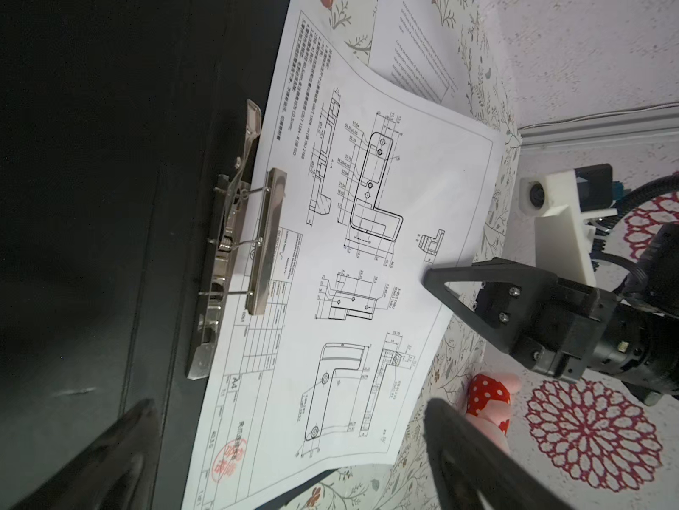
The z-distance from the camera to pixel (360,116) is 216 millimeters.
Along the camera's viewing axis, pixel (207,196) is 132 millimeters out.
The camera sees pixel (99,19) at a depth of 91 millimeters.
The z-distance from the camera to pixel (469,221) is 276 millimeters.
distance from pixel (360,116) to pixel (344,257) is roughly 99 millimeters
